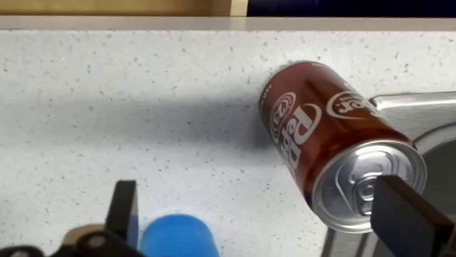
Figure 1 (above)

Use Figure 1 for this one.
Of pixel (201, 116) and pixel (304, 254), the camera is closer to pixel (201, 116).
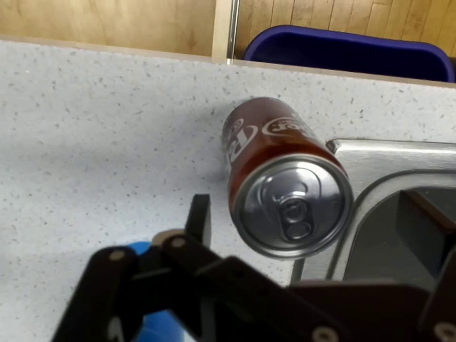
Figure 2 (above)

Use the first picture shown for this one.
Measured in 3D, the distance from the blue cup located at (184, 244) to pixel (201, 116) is 9.1 centimetres.
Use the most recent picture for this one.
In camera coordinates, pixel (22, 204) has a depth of 26.5 centimetres.
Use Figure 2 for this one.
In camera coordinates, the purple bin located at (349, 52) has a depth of 63.0 centimetres.
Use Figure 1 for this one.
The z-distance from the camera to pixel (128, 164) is 31.1 centimetres.
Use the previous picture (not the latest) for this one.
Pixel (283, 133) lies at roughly 25.9 centimetres from the camera.
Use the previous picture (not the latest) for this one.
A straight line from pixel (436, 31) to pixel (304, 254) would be 19.8 centimetres long.
